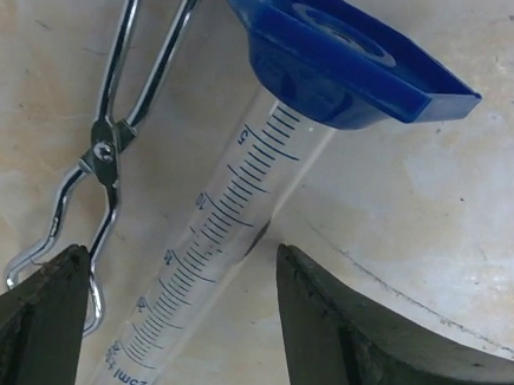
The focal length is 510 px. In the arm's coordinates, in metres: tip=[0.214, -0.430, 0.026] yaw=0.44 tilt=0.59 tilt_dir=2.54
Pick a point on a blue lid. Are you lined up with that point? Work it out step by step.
Blue lid: pixel (343, 69)
Spot straight below the gripper: (183, 259)
Gap right in the image ≈ 0.040 m
Gap up in the image ≈ 0.062 m
Image right, in the arm's axes = (cos(yaw), sin(yaw)) = (cos(0.44), sin(0.44)) = (0.905, 0.426)
Image up, in the arm's axes = (-sin(yaw), cos(yaw)) = (-0.426, 0.905)
Move = gap right * image right + gap up * image up = 0.040 * (0.905, 0.426) + 0.062 * (-0.426, 0.905) = (0.010, 0.073) m
New position = tip + move = (0.214, -0.430) + (0.010, 0.073) = (0.224, -0.357) m
Length of the move = sqrt(0.010^2 + 0.073^2) = 0.074 m
Lined up (within 0.02 m)? 0.074 >= 0.02, so no
